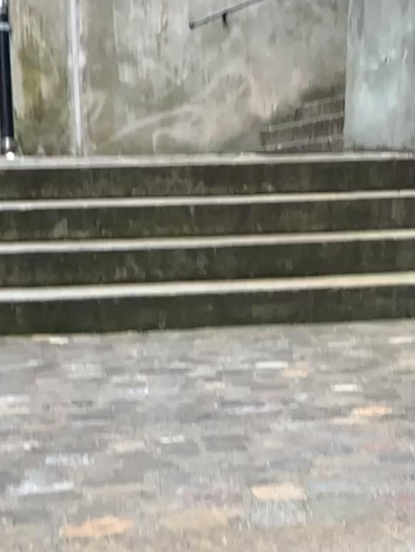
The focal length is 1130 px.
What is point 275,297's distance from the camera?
14.7 feet

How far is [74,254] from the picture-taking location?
458 centimetres

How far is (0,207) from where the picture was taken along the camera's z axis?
15.8ft

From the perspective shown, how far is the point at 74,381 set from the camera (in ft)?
10.6

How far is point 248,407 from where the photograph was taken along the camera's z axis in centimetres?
283

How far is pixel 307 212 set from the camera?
508 centimetres

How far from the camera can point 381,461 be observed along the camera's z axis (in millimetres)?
2279

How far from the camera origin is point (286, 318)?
4.33 metres
